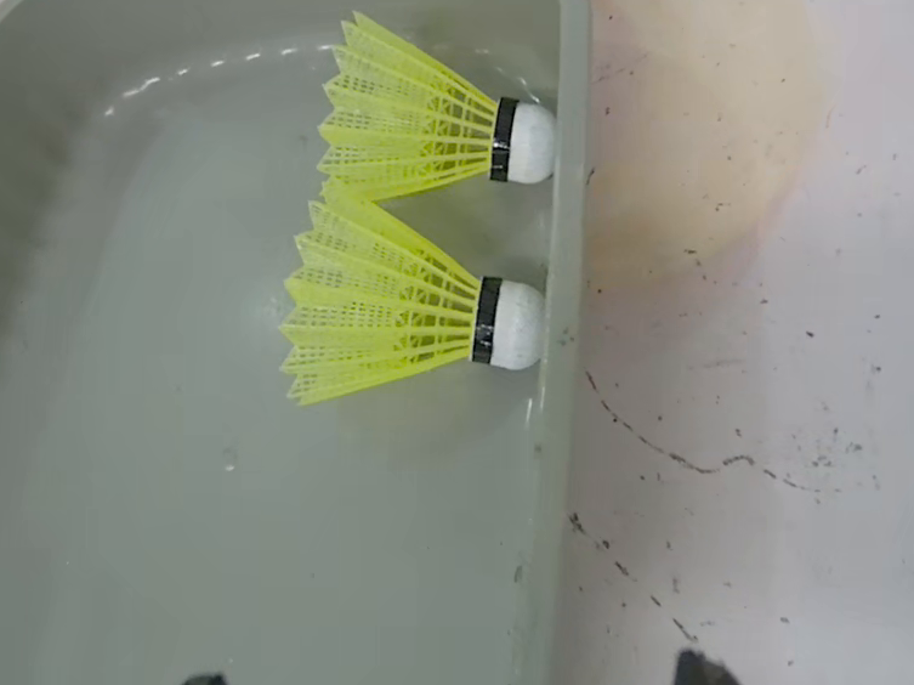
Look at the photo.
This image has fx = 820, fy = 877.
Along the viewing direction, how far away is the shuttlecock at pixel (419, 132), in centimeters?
About 26.4 cm
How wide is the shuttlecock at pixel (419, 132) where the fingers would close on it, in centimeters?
About 4.3 cm
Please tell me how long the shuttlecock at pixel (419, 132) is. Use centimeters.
About 6.8 cm
